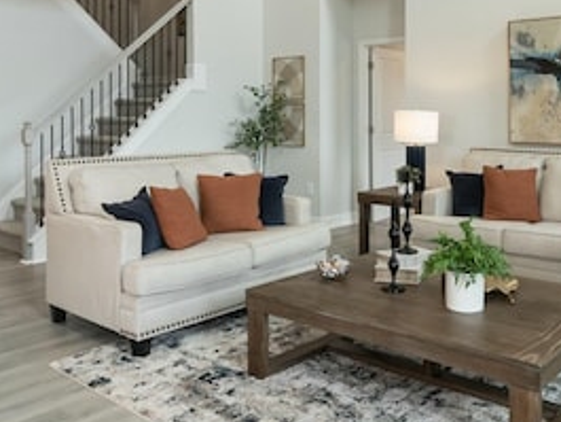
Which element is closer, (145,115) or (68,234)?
(68,234)

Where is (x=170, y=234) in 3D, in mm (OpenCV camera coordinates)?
(-626, 114, 3784)

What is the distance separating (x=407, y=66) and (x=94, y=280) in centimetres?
373

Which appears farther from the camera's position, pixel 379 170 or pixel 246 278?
pixel 379 170

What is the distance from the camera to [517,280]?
10.2 feet

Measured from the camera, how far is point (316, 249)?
446 cm

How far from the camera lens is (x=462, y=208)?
497cm

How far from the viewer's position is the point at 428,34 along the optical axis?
19.2ft

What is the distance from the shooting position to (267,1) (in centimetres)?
722

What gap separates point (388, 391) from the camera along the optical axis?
301 centimetres

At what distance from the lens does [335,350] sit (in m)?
3.41

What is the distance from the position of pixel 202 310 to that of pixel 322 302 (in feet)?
3.44

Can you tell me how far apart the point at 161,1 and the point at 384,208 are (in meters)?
4.27

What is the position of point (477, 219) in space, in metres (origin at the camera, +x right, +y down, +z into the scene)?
(1.48, 0.05, 4.77)

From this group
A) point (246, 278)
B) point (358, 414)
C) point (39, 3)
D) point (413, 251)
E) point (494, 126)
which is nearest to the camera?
point (358, 414)

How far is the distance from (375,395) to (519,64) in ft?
11.3

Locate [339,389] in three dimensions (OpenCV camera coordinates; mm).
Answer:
(280, 795, 3058)

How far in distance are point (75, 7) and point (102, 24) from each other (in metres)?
1.06

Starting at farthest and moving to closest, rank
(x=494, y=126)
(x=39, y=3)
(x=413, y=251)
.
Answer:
(x=39, y=3), (x=494, y=126), (x=413, y=251)

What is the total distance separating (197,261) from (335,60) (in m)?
4.04

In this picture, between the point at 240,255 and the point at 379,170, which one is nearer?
the point at 240,255

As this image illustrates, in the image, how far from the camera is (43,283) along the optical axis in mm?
5072

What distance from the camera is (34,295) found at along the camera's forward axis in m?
4.71
